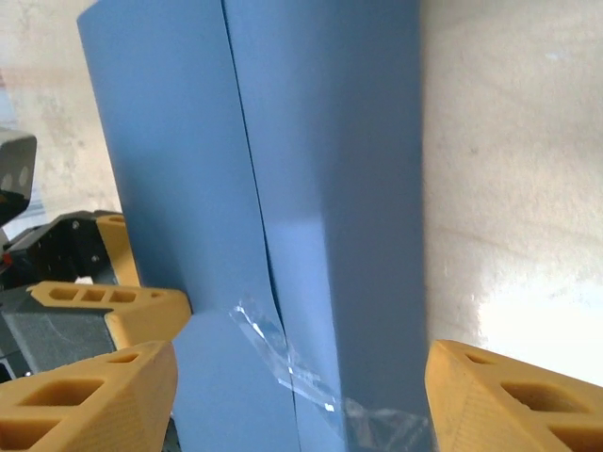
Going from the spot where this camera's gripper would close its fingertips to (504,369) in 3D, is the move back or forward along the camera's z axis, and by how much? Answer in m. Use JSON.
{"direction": "back", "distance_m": 0.019}

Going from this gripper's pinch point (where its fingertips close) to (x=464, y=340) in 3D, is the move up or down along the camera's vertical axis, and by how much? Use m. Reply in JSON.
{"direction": "down", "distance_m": 0.019}

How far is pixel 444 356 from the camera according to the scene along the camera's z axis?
0.083m

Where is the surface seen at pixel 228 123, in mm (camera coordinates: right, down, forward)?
(-26, -36, 135)

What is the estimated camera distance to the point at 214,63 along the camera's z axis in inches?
5.18

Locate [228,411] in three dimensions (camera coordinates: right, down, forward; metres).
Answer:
(-0.037, 0.097, 0.191)

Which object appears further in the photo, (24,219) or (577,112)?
(24,219)

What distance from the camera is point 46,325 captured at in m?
0.142

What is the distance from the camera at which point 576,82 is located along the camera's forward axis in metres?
0.117

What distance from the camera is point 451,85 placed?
142 mm

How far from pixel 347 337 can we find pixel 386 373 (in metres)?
0.035

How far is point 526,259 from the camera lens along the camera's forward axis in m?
0.141

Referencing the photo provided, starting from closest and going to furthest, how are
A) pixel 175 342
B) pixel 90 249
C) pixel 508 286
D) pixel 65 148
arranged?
pixel 508 286 → pixel 175 342 → pixel 90 249 → pixel 65 148

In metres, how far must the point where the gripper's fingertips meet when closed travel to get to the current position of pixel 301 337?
0.052

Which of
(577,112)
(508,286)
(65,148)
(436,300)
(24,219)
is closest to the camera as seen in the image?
(577,112)

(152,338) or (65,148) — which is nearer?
(152,338)

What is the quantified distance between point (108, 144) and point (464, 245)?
17.5 centimetres

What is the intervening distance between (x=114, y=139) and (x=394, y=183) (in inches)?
5.32

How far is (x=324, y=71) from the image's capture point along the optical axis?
11.7 centimetres

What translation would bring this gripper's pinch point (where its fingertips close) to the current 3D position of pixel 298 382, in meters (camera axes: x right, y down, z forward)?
(-0.001, 0.032, 0.059)

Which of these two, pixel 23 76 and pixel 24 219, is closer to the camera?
pixel 23 76

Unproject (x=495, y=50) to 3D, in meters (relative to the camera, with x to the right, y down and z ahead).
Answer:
(0.069, -0.061, 0.129)

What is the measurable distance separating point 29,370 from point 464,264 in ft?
0.609

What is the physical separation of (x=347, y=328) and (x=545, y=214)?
8.3 centimetres

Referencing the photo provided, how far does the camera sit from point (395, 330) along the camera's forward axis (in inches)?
6.29

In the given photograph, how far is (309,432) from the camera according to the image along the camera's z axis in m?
0.158
